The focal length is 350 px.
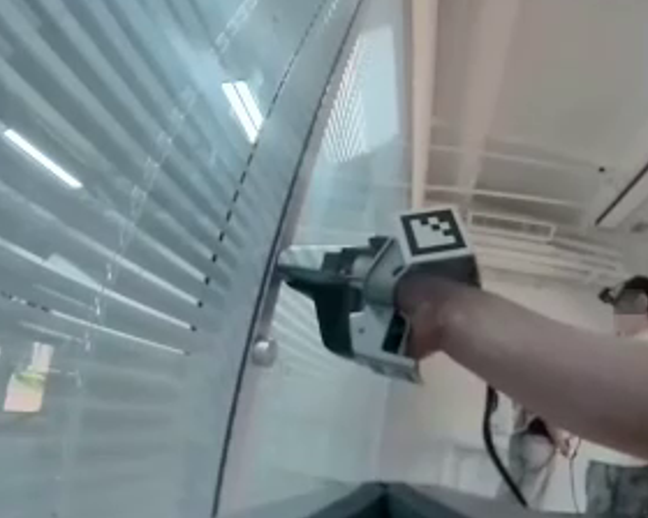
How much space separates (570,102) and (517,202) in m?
1.453

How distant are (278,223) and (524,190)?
3967mm

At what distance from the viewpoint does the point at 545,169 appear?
3.161 m

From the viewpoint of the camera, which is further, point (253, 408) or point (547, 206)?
point (547, 206)

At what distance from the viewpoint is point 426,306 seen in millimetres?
286

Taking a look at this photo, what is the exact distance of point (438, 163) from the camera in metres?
3.633

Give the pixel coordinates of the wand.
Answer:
[264, 350]

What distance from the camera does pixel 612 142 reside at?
8.237ft

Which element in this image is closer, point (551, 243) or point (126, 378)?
point (126, 378)

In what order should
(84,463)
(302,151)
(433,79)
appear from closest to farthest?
(84,463) → (302,151) → (433,79)

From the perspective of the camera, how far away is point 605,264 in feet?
10.645

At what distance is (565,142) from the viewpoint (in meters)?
2.747

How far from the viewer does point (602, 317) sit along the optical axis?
130.42 inches

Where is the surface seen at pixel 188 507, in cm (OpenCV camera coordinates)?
(-13.3, 22.7, 26.9)

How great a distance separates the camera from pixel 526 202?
3.601 metres

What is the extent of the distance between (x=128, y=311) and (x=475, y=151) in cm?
353.1

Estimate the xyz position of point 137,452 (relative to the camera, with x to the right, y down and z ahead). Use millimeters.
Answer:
(-146, 141, 227)

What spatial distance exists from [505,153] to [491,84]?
0.939m
